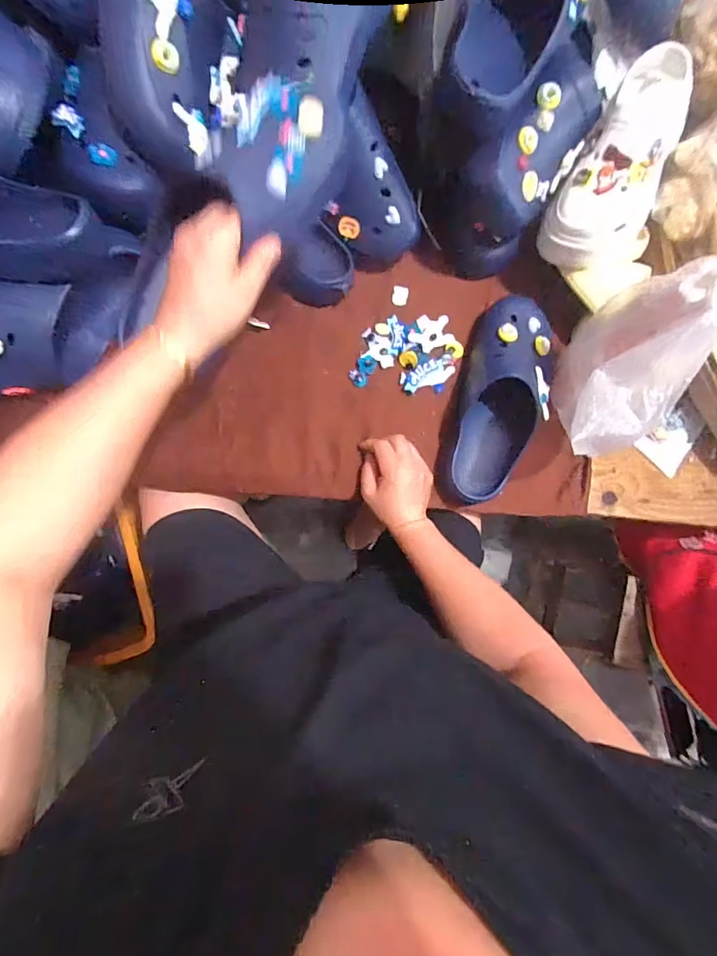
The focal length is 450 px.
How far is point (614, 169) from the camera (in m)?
0.489
